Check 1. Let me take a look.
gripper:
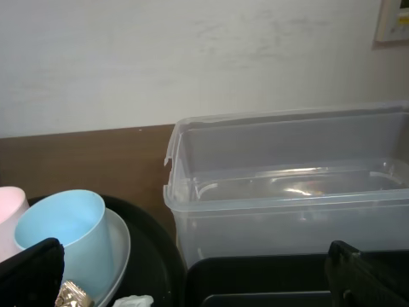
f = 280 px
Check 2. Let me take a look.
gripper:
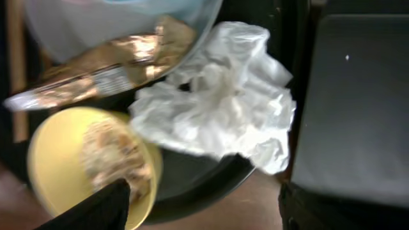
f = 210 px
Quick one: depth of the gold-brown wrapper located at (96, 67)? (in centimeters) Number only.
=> 17.5
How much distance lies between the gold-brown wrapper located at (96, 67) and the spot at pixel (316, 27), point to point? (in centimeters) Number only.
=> 18.3
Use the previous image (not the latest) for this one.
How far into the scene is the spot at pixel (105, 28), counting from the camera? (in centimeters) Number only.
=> 53.5
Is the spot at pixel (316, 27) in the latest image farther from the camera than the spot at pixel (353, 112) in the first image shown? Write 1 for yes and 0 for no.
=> 0
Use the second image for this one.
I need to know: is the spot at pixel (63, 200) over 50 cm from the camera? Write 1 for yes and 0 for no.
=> 0
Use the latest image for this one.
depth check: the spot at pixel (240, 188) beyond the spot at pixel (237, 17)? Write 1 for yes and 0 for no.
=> 1
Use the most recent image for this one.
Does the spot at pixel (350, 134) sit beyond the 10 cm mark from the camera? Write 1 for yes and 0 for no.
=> 1
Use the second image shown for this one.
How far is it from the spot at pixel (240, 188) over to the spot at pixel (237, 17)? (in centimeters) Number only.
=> 15.7
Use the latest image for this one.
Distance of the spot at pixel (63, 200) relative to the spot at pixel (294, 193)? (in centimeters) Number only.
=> 21.1
